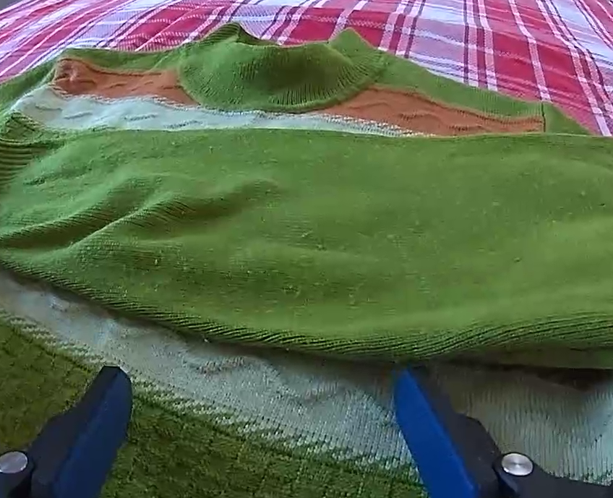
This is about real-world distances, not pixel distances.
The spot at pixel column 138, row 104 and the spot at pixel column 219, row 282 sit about 6.6 in from each other.
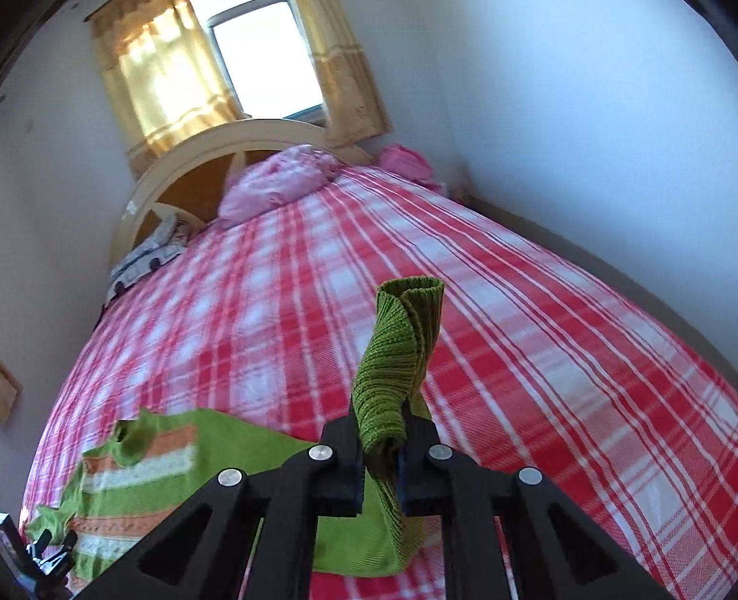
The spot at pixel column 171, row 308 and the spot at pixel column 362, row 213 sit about 23.2 in from each other.
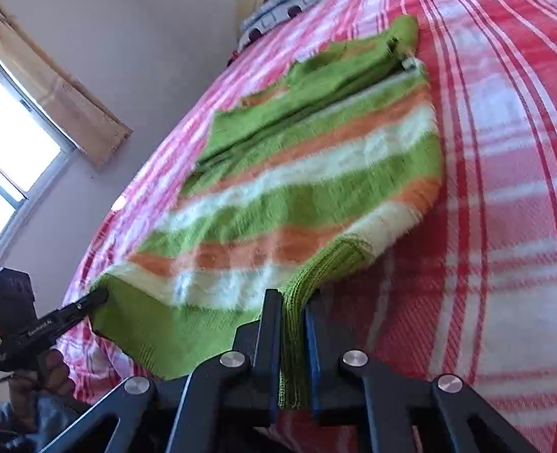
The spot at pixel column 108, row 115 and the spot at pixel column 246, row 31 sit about 37.2 in from each other.
